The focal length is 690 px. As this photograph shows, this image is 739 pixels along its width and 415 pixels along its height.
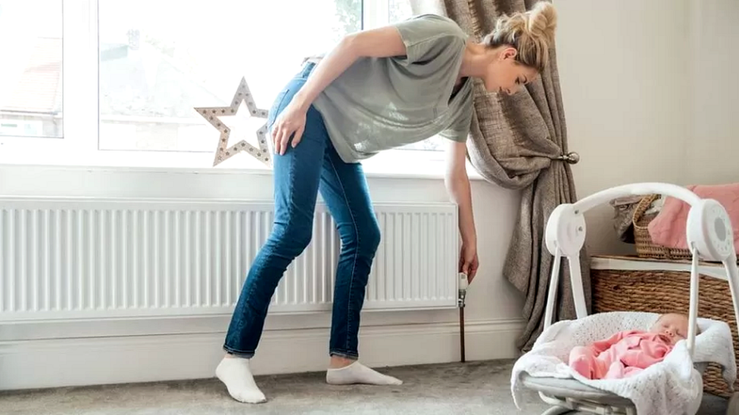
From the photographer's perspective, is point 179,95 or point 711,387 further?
point 179,95

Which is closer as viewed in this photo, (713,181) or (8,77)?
(8,77)

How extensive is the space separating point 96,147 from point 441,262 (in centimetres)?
117

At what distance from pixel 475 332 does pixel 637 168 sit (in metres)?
0.93

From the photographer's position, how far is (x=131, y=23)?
2260 millimetres

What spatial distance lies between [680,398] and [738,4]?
196cm

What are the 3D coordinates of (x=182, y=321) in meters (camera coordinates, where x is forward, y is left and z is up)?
(2.11, 0.57, -0.35)

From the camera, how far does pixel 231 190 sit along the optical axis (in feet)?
7.11

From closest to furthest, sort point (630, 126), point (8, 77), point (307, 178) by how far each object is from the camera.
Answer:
point (307, 178) < point (8, 77) < point (630, 126)

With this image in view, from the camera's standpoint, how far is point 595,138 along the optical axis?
2.62 metres

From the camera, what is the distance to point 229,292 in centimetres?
205

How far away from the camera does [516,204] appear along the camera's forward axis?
248 cm

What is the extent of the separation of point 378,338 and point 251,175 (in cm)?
68

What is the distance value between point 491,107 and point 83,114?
52.4 inches

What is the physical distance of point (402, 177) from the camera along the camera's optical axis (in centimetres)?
234

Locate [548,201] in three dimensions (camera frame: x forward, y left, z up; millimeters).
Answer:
(2377, -616, 21)

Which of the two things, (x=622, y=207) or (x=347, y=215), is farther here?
(x=622, y=207)

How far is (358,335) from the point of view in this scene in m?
2.27

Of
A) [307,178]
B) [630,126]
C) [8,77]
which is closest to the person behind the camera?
[307,178]

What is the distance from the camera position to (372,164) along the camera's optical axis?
245cm

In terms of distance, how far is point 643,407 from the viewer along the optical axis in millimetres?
1288

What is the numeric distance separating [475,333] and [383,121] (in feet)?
3.08

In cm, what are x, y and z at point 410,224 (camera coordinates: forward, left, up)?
(226, -13, -6)
